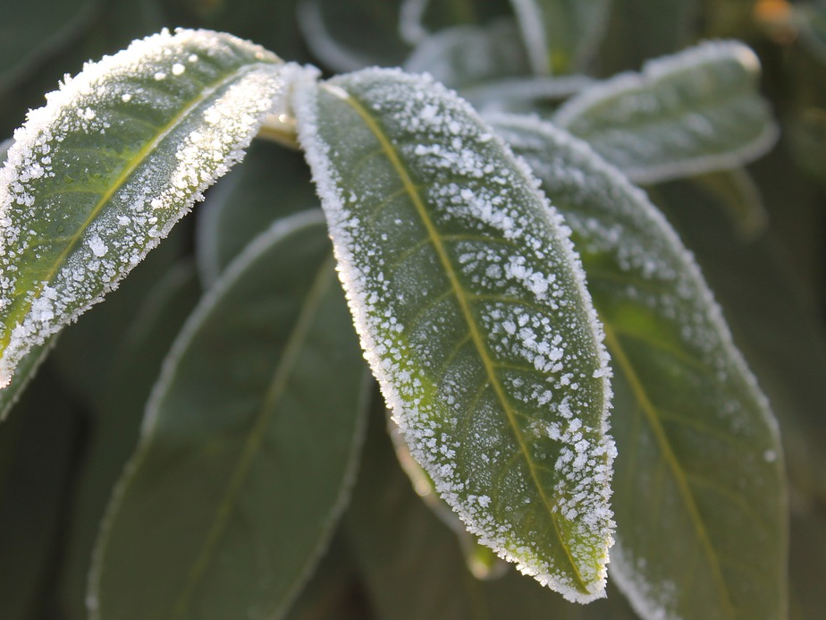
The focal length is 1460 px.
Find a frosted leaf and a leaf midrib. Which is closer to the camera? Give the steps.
Frosted leaf: at (680, 437), depth ≈ 25.1 cm
Leaf midrib: at (472, 326), depth ≈ 19.8 cm
Comparison: 19.8 < 25.1
Answer: leaf midrib
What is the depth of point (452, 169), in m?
0.21
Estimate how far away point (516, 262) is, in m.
0.20
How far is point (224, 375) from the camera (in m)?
0.29
